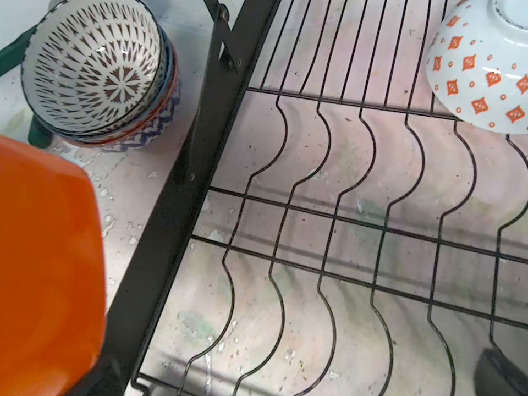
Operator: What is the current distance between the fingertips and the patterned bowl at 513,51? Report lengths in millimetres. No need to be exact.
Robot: Around 234 millimetres
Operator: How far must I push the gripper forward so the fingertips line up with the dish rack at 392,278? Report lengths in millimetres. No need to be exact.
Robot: Around 137 millimetres
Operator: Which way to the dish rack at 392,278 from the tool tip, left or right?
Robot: Right
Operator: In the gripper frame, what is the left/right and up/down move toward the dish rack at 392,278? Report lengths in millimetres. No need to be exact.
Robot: Right by 72 millimetres, then down by 100 millimetres
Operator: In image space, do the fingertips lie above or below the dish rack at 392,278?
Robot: Below
